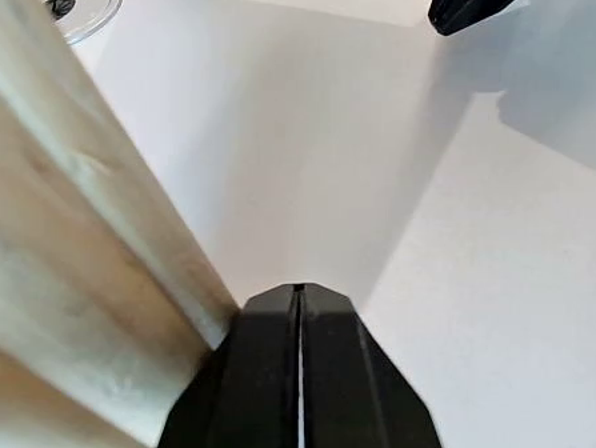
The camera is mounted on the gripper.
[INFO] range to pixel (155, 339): 0.07 metres
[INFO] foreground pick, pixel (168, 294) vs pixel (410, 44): pixel (168, 294)
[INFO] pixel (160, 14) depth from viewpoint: 0.22 metres
